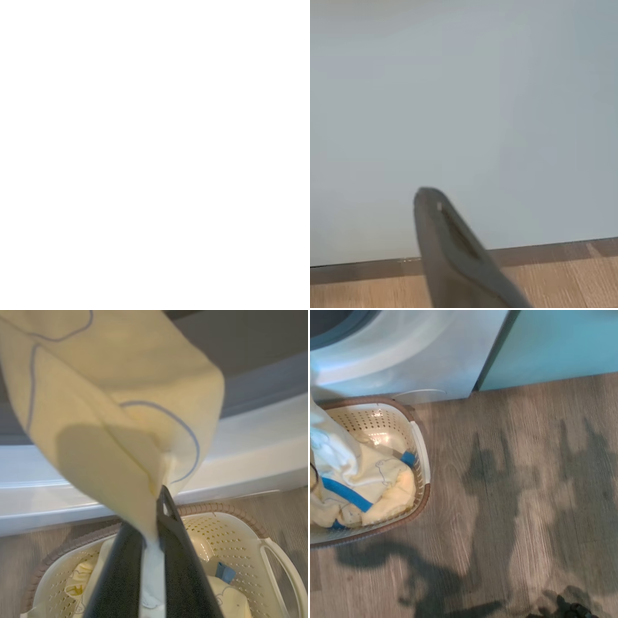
<question>How far away does the spot at pixel (x=483, y=14) sit from the point where this was shot in centimeters? Number only.</question>
<answer>26.1</answer>
<question>Find the depth of the spot at pixel (x=533, y=163). I need it in centimeters. Number only.</question>
<answer>38.0</answer>
<question>Is the spot at pixel (x=536, y=275) more in the foreground than the spot at pixel (x=414, y=9)? Write 1 for yes and 0 for no.</question>
<answer>0</answer>
<question>What's the range from the camera to the spot at pixel (x=348, y=148) in centimeters? Number only.</question>
<answer>31.5</answer>
<question>How long would a straight line from the spot at pixel (x=348, y=148) to the spot at pixel (x=483, y=14) be in centimeters? Number only.</question>
<answer>13.1</answer>
<question>depth check: the spot at pixel (x=518, y=220) vs the spot at pixel (x=444, y=305), which is farther</question>
<answer>spot at pixel (x=518, y=220)</answer>
